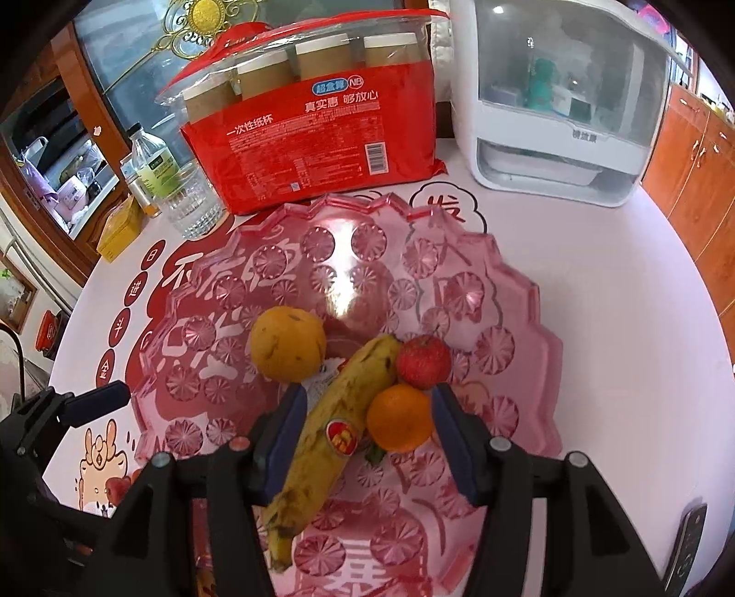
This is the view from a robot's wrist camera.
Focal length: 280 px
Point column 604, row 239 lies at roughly 233 millimeters from the camera.
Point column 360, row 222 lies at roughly 211 millimeters from the camera.
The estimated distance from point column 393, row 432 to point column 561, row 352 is 100 millimeters.
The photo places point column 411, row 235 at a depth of 199 millimeters.
